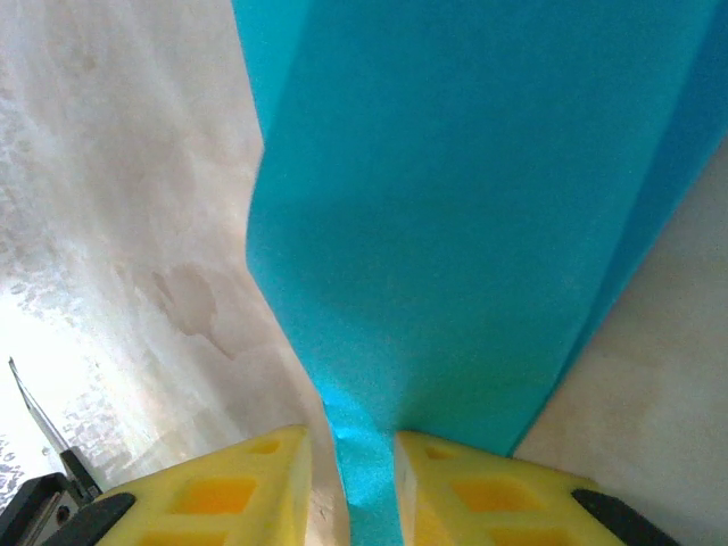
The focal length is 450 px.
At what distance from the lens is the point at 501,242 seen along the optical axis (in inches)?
2.47

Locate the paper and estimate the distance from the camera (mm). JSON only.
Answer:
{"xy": [455, 228], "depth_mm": 66}

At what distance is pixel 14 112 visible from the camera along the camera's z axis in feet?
0.659

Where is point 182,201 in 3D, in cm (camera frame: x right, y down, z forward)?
(-4.9, -2.1, 12.2)

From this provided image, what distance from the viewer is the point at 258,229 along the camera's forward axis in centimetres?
9.6

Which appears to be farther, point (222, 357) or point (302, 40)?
point (222, 357)

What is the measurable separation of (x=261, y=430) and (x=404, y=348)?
0.249 ft

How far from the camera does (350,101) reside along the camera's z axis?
0.228 feet

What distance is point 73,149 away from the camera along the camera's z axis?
0.166 meters

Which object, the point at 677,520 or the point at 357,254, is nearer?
the point at 677,520

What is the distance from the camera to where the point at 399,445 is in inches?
3.35

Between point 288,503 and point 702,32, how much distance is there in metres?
0.077

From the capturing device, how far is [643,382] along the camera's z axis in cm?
5.6

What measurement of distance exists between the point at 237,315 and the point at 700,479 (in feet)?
0.337

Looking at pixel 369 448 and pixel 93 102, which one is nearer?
pixel 369 448

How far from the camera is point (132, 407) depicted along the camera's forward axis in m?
0.233

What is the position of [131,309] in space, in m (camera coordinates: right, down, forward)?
(-0.095, 0.013, 0.182)

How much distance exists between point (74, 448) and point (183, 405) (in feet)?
1.235
